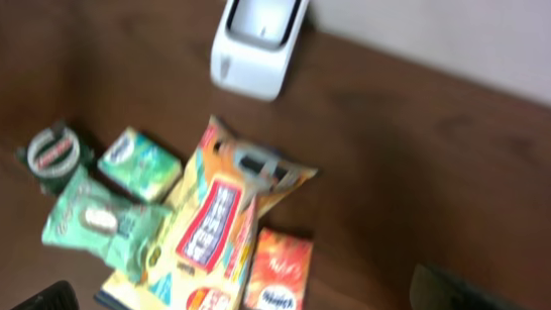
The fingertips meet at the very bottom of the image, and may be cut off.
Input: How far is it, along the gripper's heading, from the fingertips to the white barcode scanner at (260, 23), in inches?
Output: 13.4 inches.
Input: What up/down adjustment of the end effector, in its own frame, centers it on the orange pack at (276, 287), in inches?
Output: The TCP, moving up or down in the gripper's frame to center on the orange pack at (276, 287), needs to go 5.8 inches down.
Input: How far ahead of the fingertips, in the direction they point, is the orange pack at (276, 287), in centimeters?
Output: Approximately 16.6 centimeters.
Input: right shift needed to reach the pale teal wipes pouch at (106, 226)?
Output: no
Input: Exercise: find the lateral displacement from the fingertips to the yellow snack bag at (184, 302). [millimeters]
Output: 46 millimeters to the left, approximately.
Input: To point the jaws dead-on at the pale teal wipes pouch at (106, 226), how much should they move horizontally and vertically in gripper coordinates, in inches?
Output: It's 4.8 inches to the left and 3.8 inches down in the gripper's frame.
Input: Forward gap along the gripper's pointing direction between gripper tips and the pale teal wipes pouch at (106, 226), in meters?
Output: 0.191 meters.
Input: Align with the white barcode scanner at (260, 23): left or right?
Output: Right, I think.
